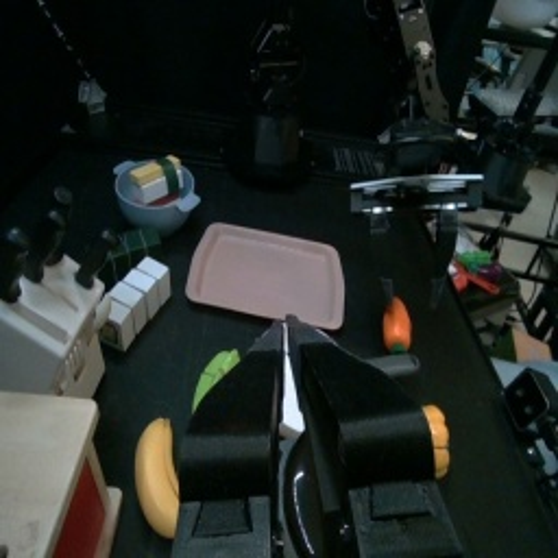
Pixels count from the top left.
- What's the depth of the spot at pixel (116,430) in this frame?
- 366 millimetres
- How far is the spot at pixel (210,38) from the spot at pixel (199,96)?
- 111 millimetres
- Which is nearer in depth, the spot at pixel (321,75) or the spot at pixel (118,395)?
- the spot at pixel (118,395)
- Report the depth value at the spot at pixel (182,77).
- 857 millimetres
